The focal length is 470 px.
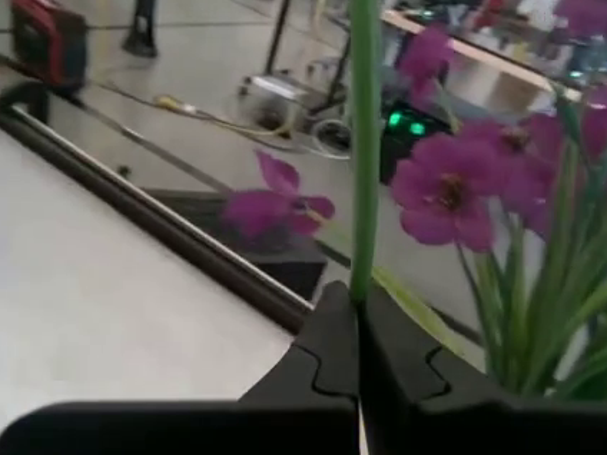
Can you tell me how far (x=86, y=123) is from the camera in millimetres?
2292

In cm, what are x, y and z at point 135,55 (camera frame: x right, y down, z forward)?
(-115.9, -119.0, 320.6)

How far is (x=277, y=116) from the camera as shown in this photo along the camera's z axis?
3.020m

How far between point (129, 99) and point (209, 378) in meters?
2.587

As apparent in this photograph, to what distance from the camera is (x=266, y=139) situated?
8.934ft

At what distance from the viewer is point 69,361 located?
0.312m

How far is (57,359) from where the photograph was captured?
1.015ft

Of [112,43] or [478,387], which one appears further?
[112,43]

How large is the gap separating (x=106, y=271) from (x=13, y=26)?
280.5cm

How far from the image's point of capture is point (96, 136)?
2.213 meters

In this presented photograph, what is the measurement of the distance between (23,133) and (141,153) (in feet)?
5.793

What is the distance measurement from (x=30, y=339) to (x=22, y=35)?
9.212 feet

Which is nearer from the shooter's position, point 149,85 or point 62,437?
point 62,437

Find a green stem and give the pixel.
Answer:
[364,139]

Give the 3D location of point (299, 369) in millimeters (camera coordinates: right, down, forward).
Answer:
(0, 20, 67)

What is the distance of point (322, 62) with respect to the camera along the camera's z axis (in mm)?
3405

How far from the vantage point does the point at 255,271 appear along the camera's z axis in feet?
1.391

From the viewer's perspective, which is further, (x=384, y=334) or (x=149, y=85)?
(x=149, y=85)
